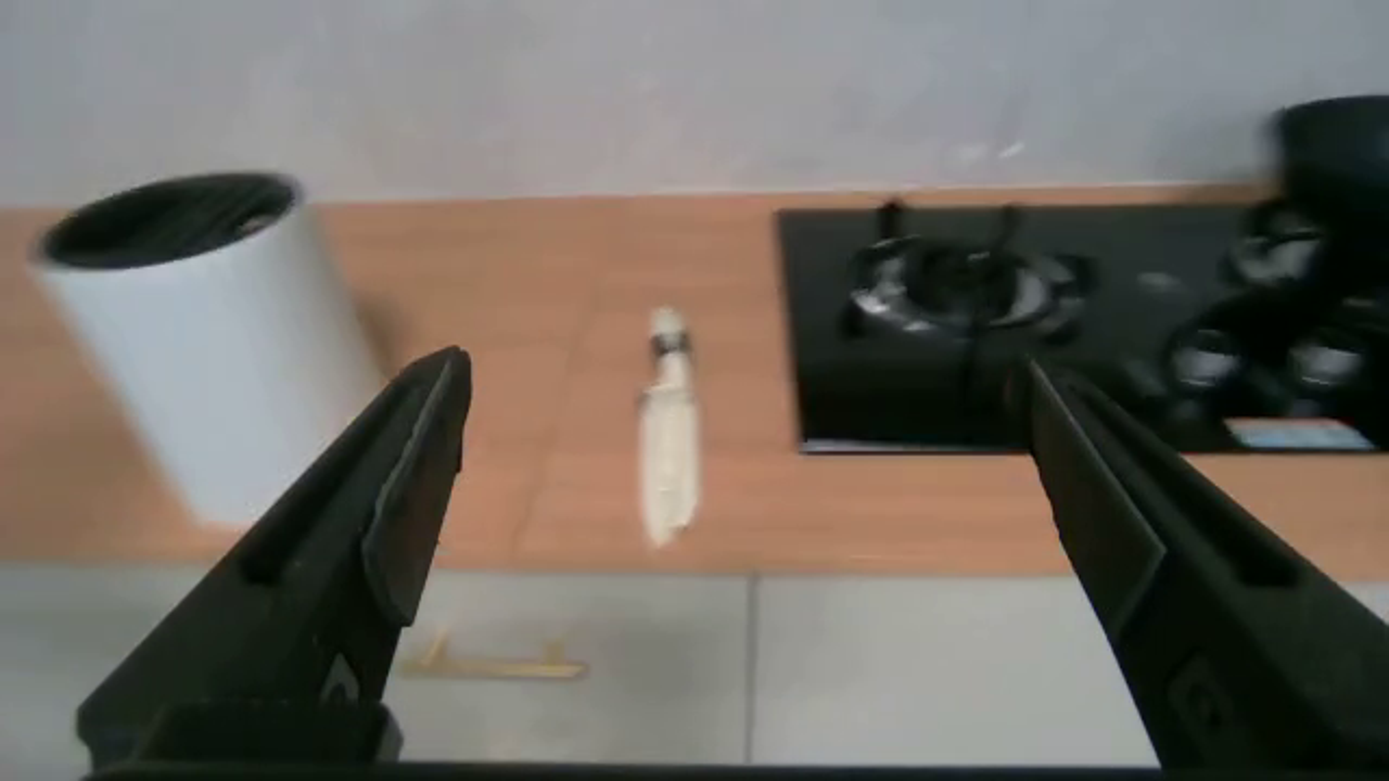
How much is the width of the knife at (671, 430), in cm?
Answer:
4.6 centimeters wide.
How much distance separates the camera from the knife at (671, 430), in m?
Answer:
It's roughly 0.533 meters from the lens.
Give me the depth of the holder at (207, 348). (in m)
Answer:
About 0.403 meters from the camera.
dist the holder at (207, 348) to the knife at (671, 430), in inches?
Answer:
Just about 11.7 inches.
